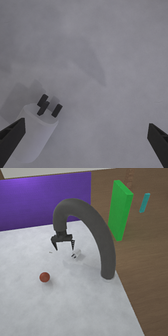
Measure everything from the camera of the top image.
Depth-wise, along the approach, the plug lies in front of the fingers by 2 cm.
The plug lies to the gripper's left.
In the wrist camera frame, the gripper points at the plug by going down.
